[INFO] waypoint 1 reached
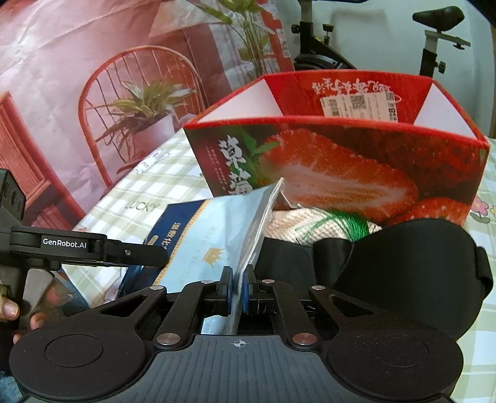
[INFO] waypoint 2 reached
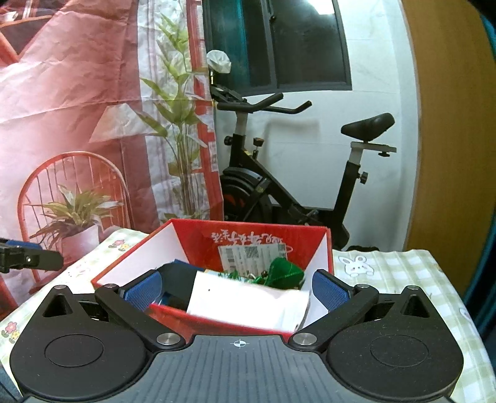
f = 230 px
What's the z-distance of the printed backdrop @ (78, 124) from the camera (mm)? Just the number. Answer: 548
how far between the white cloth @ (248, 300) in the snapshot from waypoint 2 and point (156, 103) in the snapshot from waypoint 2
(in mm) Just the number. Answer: 806
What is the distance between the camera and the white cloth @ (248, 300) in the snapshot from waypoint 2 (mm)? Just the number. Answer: 284
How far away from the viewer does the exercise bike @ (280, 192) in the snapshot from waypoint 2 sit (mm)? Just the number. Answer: 1129
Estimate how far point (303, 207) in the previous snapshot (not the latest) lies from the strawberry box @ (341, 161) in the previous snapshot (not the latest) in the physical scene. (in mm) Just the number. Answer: 68
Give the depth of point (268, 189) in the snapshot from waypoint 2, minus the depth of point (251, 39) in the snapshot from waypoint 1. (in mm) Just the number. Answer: 445
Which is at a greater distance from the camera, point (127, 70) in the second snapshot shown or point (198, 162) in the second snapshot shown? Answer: point (198, 162) in the second snapshot shown
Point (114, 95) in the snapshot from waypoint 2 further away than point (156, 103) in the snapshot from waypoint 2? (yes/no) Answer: No.
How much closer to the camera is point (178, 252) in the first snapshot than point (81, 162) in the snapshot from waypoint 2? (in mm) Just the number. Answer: 378
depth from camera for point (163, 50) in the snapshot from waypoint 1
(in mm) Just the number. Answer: 544
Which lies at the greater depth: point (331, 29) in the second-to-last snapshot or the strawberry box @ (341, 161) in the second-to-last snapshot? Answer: point (331, 29) in the second-to-last snapshot
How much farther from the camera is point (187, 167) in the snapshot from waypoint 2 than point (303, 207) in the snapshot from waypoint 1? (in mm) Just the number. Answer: 749
